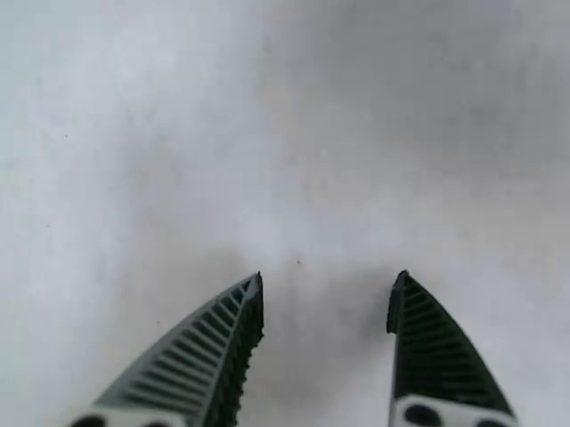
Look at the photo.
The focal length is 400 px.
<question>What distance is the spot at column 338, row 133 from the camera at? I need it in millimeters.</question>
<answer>155 mm</answer>
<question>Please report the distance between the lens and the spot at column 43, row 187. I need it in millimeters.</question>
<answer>202 mm</answer>
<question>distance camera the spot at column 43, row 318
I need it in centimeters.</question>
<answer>19.5 cm</answer>
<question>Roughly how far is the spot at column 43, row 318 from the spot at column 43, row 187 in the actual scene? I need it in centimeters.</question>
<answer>6.4 cm</answer>
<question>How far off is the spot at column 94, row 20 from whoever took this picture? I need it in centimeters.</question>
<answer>20.2 cm</answer>
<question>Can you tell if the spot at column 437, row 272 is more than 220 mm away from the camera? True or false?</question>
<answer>false</answer>
